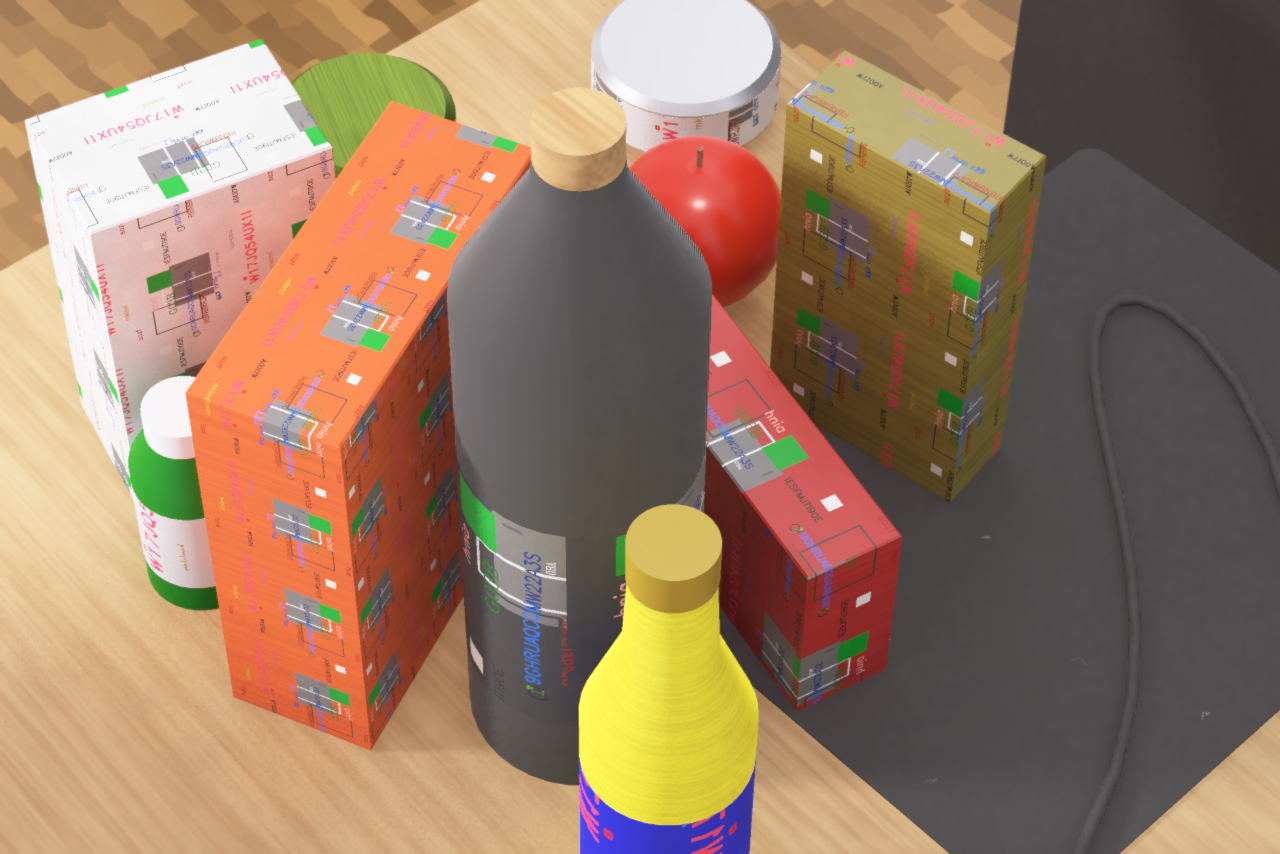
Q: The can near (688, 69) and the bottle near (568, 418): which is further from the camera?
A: The can.
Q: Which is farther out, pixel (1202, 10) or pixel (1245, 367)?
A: Pixel (1202, 10).
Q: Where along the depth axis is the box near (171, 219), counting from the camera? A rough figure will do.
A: 1.2 metres.
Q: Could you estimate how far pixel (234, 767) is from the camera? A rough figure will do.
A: 1.2 metres.
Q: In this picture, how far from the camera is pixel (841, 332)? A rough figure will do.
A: 1.2 metres.
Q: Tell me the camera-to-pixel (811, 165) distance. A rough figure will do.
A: 1.2 metres.
